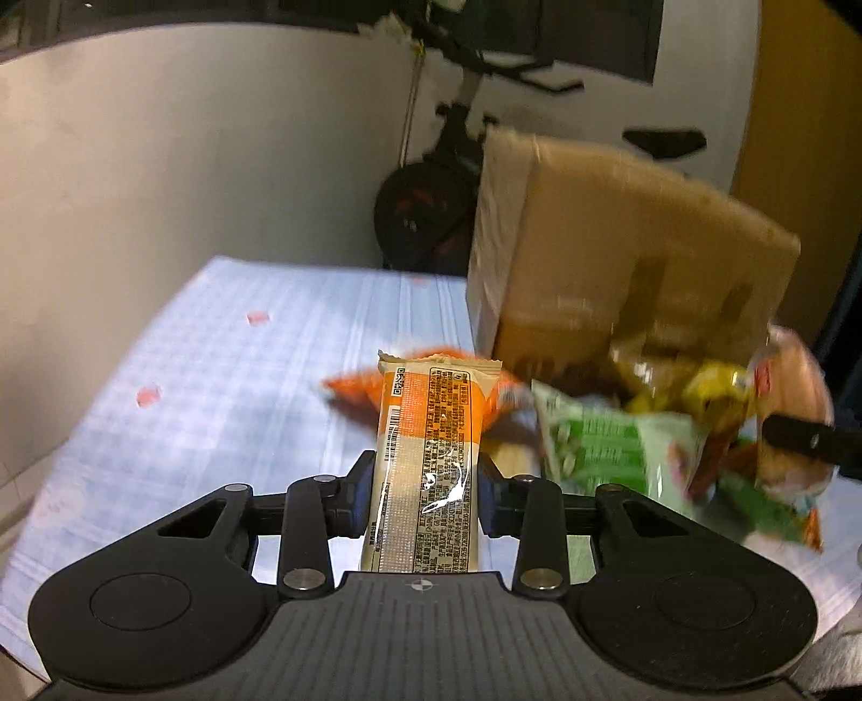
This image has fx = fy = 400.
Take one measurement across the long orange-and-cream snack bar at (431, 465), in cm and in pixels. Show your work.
Real size ≈ 3.1 cm
Opposite edges: (376, 460), (476, 469)
Apparent size = √((476 - 376)² + (469 - 460)²) = 100 px
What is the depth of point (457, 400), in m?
0.136
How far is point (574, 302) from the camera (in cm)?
27.5
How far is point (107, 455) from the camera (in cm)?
24.7
